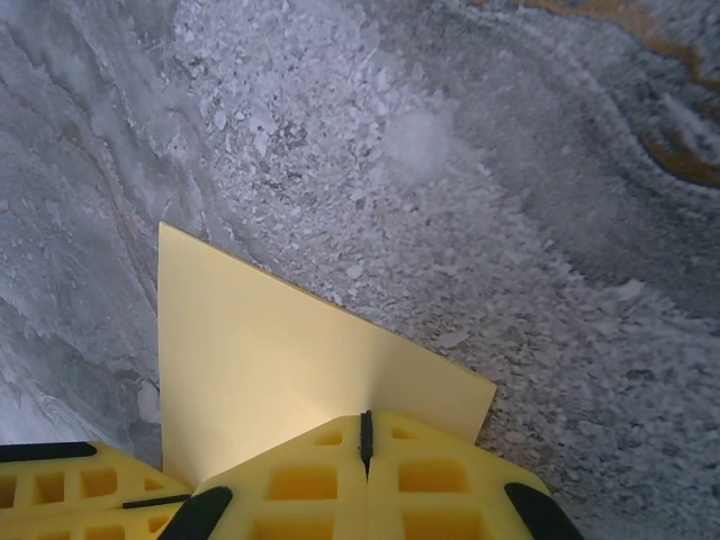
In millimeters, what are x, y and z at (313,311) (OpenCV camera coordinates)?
(-11, 9, 96)

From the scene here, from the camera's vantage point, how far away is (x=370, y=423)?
0.276 ft

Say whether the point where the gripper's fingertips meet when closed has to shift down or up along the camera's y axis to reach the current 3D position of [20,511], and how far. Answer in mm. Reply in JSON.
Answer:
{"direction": "down", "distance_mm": 30}

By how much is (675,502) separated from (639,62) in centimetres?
6.4

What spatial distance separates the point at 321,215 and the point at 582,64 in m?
0.051

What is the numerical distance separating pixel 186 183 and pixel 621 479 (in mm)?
109

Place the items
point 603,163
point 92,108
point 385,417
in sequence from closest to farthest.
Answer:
point 603,163
point 385,417
point 92,108

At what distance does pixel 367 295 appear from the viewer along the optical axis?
87 mm

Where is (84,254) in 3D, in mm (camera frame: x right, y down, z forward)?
(-93, -5, 146)

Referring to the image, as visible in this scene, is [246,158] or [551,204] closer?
[551,204]

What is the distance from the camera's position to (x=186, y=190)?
109 mm

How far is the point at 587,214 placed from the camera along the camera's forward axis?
0.063 meters

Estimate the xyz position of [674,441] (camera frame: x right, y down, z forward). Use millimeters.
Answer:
(46, 25, 64)

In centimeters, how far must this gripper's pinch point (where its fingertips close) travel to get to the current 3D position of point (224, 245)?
5.6

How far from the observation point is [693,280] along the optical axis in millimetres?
58

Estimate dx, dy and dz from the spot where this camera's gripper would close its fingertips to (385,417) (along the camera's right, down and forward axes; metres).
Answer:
(0.004, -0.006, -0.007)

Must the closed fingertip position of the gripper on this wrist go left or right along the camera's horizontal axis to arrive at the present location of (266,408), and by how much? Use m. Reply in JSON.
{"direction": "left", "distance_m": 0.026}

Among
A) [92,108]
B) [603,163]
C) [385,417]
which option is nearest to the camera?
[603,163]

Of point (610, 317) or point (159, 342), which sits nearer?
point (610, 317)

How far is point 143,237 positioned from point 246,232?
0.141 feet

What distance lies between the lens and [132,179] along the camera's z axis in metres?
0.120

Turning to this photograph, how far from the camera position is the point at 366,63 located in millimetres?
75

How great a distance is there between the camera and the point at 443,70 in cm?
6.8

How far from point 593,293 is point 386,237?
0.035 meters

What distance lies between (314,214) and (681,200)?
6.1cm

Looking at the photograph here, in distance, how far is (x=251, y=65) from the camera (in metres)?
0.088
